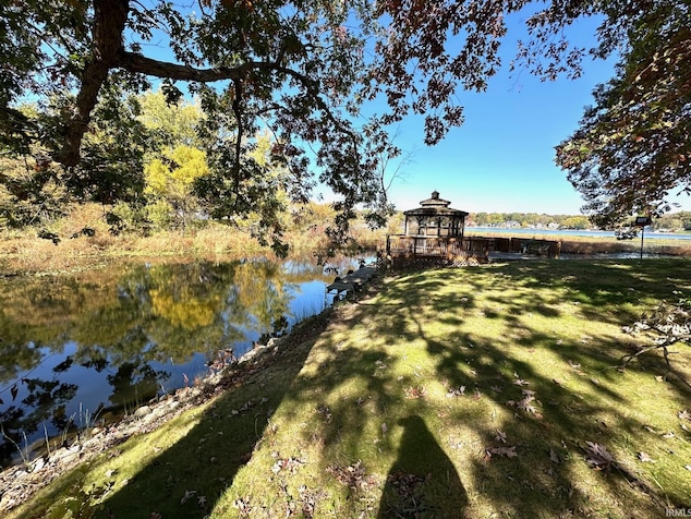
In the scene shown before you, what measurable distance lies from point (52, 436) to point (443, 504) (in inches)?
266

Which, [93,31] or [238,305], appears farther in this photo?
[238,305]

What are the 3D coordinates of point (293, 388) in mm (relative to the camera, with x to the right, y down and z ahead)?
(-820, 2048, 4428)

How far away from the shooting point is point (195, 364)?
7566 millimetres

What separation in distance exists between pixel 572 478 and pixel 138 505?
4023 mm

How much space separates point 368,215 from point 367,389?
625 centimetres

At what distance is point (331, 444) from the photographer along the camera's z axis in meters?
3.20

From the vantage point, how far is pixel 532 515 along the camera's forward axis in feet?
7.34

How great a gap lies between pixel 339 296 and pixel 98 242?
2332 centimetres

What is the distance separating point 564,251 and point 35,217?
3247cm

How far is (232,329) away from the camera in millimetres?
9826

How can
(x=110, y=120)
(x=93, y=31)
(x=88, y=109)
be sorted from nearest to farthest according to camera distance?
(x=93, y=31) → (x=88, y=109) → (x=110, y=120)

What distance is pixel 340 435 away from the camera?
330cm

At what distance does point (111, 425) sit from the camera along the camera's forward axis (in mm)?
5106

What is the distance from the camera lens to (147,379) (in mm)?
6887

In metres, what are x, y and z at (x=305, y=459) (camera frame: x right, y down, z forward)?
(-0.44, 2.20, 3.08)

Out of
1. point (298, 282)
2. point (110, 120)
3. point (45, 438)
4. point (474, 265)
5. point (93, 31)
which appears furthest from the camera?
point (298, 282)

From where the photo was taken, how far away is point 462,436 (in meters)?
3.01

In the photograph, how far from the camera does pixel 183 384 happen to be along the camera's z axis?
21.9 ft

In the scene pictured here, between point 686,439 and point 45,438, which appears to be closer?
point 686,439

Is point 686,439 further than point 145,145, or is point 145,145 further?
point 145,145

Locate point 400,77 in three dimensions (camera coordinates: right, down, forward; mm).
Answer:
(1167, -3843, 5869)

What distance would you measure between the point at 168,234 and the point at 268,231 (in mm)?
25359
